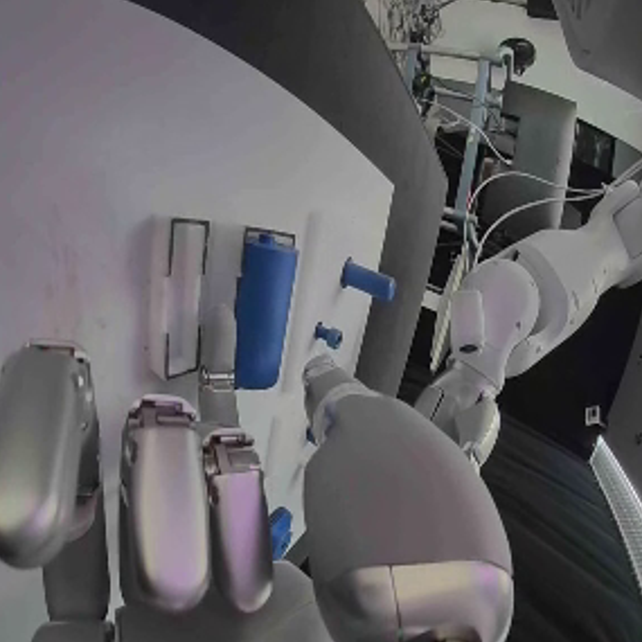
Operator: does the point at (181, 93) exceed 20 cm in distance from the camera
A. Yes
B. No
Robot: B
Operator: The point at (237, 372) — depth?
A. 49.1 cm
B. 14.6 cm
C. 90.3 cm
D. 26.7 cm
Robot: B
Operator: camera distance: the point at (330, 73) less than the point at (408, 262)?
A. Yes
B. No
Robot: A
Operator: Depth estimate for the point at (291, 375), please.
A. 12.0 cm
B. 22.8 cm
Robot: B
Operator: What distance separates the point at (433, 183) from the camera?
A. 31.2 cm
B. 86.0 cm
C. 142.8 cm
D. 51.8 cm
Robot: D
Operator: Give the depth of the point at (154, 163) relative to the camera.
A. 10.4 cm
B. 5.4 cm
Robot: A
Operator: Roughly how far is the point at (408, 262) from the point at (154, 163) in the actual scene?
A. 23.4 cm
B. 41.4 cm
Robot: B
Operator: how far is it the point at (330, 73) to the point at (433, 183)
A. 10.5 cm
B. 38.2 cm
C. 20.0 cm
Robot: B
